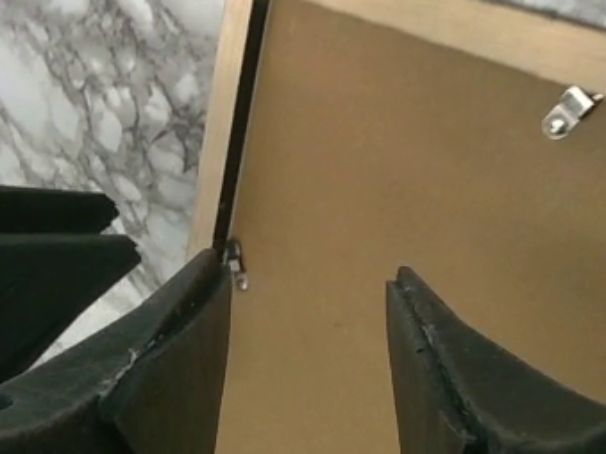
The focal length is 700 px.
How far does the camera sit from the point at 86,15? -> 35.5 centimeters
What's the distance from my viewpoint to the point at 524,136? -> 19.5 centimeters
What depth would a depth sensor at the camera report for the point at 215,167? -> 27.6 centimeters
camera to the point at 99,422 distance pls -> 7.2 centimeters
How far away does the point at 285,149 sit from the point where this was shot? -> 26.0 centimeters
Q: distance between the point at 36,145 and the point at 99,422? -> 37.4 centimeters
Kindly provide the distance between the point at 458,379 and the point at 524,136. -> 12.7 centimeters
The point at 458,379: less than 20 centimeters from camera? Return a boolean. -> true
